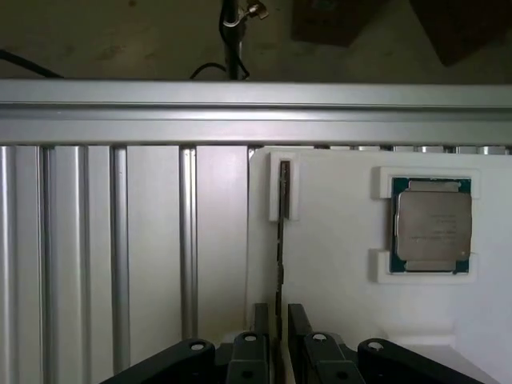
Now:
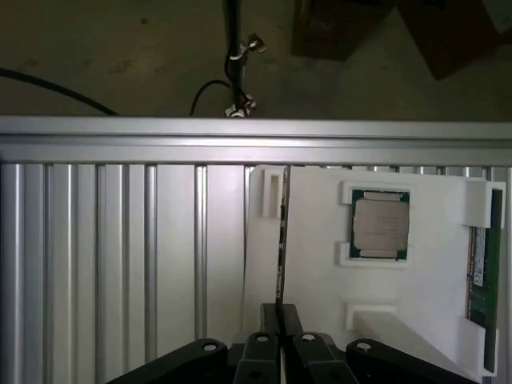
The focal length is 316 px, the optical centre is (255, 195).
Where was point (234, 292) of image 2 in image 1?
[235, 317]
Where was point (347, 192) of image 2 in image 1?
[385, 181]
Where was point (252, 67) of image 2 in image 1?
[248, 52]
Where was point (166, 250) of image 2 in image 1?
[142, 261]
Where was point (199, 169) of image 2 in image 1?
[186, 152]
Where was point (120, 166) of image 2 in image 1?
[76, 149]
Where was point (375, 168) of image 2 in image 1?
[424, 148]
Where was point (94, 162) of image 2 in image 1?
[38, 143]
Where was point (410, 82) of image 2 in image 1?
[416, 69]
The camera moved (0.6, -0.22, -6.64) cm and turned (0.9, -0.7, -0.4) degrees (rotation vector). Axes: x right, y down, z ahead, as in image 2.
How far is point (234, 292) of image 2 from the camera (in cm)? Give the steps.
Match in image 1: (235, 317)
Lens distortion: small
Corrected for the turn = (235, 317) rotated by (-0.9, 0.7, 0.4) degrees = (238, 323)
Shift in y = 323 − 292 = 31 px
Pixels from centre = 323 − 195 = 128 px
Depth = (focal length × move down − pixels from centre × move ahead) ÷ shift = (316 × (-0.22) − 128 × (-6.64)) ÷ 31 = (-69.52 − (-849.92)) ÷ 31 = 780.4 ÷ 31 = 25.2 cm
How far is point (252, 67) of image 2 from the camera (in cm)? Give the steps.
Match in image 1: (248, 52)
Lens distortion: small
Corrected for the turn = (248, 52) rotated by (-0.9, 0.7, 0.4) degrees = (253, 58)
Shift in y = 58 − 67 = -9 px, too small to triangulate
Depth ≈ 112.0 cm
